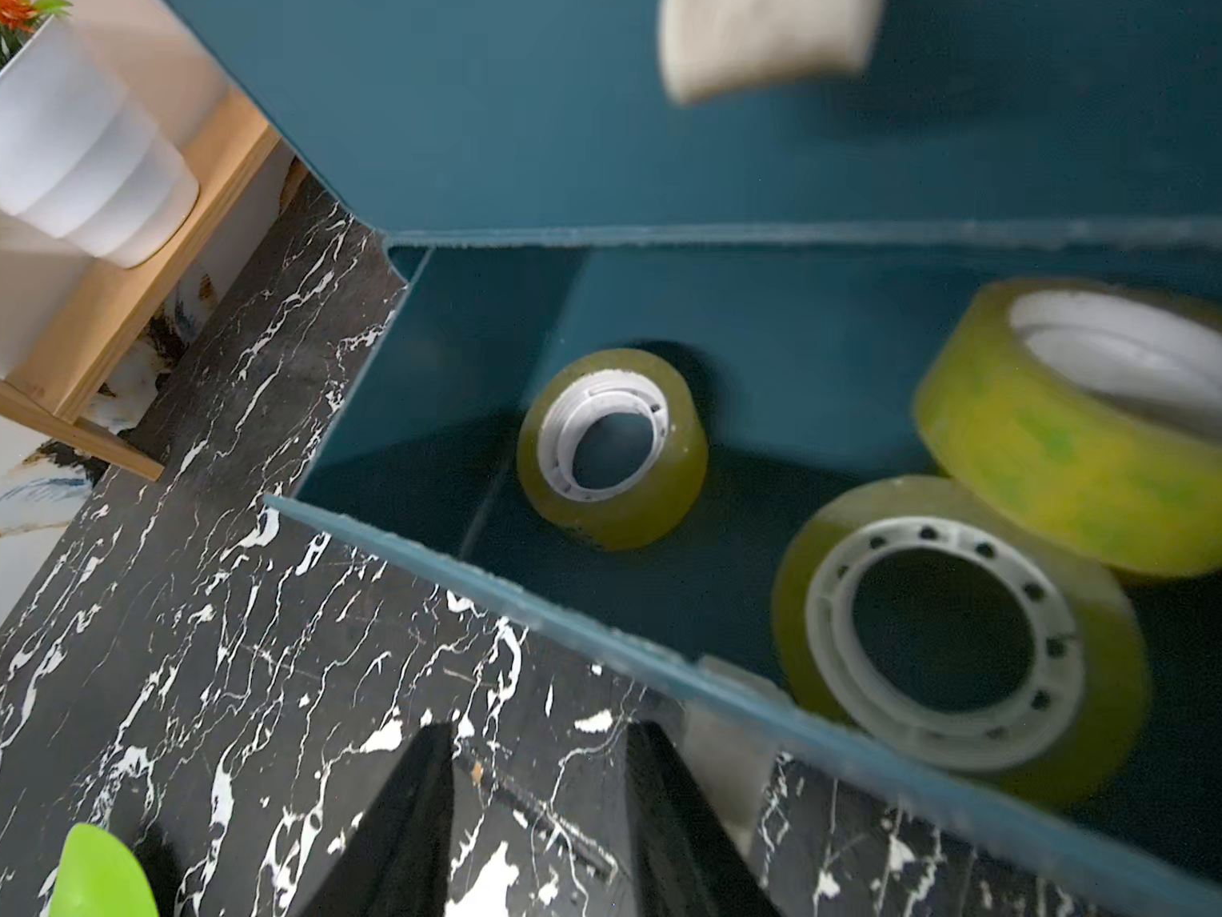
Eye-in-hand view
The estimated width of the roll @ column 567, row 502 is 5.6cm.
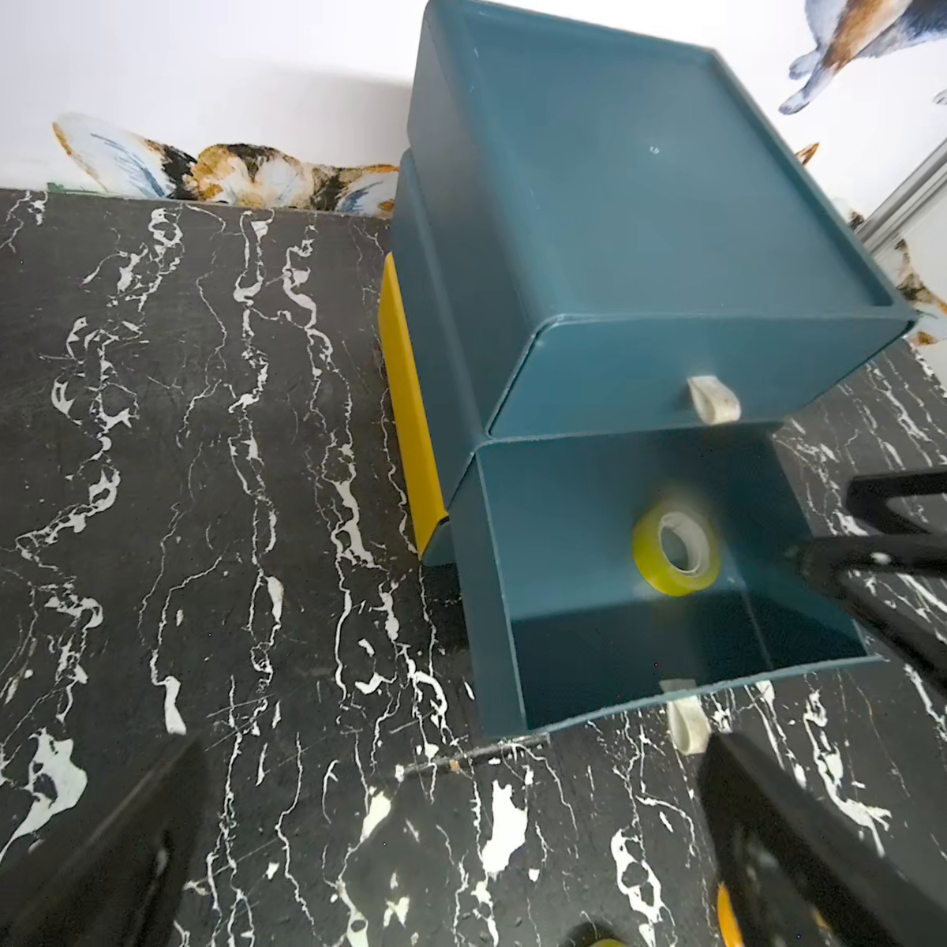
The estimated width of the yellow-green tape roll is 5.2cm.
